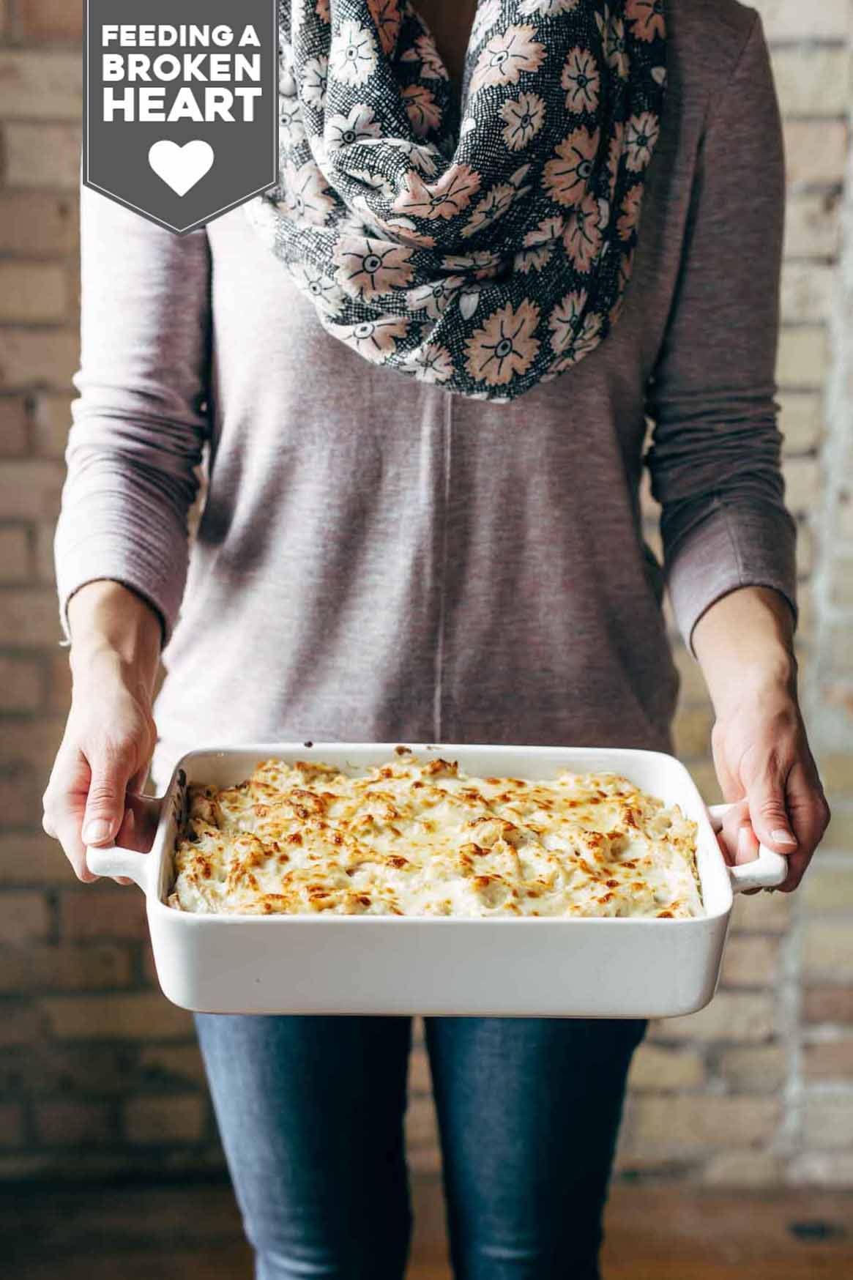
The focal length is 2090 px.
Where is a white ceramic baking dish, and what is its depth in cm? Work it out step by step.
Pixel: (441, 942)
Edge pixels: (92, 871), (779, 881)
Apparent size = √((779 − 92)² + (881 − 871)²) = 687 px
Actual size ≈ 36.4 cm
Depth = focal length × actual size ÷ apparent size = 2090 × 36.4 ÷ 687 = 110.7 cm
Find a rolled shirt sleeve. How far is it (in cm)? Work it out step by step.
Pixel: (724, 365)
Edge pixels: (688, 641), (755, 22)
Apparent size = √((755 − 688)² + (641 − 22)²) = 623 px
Actual size ≈ 40.6 cm
Depth = focal length × actual size ÷ apparent size = 2090 × 40.6 ÷ 623 = 136.2 cm
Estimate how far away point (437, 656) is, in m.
1.358
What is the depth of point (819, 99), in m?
1.717
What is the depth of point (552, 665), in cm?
137.1
